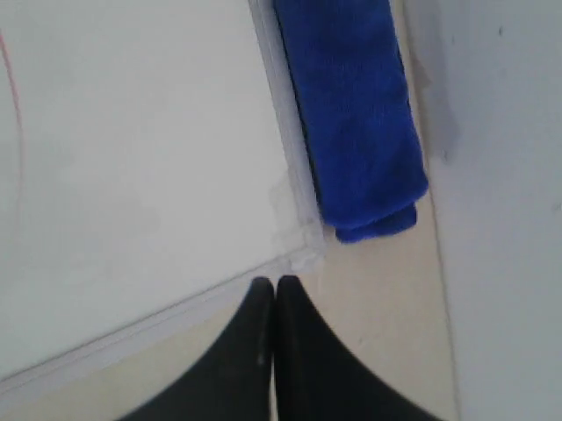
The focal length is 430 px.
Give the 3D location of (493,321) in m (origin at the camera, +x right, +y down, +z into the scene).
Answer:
(0.148, 0.089, 0.302)

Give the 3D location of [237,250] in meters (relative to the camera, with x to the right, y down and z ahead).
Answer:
(-0.024, 0.033, 0.249)

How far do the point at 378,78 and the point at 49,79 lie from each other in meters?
0.167

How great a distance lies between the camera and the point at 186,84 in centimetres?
22.8

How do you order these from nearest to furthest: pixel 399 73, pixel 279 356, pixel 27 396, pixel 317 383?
1. pixel 317 383
2. pixel 279 356
3. pixel 27 396
4. pixel 399 73

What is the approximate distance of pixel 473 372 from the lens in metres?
0.335

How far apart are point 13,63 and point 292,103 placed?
0.141 m

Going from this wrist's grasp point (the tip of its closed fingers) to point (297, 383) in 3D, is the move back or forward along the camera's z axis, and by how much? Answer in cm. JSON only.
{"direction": "back", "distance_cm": 5.1}

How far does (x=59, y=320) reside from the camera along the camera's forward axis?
8.18 inches

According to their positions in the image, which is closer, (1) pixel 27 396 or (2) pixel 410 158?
(1) pixel 27 396

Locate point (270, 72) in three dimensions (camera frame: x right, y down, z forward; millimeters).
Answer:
(-6, -69, 250)

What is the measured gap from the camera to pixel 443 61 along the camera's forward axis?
0.276 m

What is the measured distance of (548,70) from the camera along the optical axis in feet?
0.719

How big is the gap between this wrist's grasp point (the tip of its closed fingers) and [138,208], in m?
0.126

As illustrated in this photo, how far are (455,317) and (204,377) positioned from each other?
31.2 cm

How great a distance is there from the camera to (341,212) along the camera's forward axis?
255 millimetres

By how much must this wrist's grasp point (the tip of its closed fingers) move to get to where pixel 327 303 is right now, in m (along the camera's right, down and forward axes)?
(0.032, 0.041, 0.165)

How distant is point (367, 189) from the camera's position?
0.823 feet

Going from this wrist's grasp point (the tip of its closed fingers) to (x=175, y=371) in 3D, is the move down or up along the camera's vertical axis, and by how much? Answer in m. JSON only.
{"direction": "down", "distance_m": 0.066}

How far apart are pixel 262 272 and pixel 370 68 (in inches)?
5.22

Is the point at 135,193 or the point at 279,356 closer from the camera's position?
the point at 279,356

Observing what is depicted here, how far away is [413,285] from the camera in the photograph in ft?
1.054

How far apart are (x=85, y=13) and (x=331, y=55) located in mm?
123

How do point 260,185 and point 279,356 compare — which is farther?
point 260,185

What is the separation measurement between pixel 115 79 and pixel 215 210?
3.29 inches

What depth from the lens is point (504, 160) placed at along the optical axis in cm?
25.8

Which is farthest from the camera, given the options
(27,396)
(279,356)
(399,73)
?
(399,73)
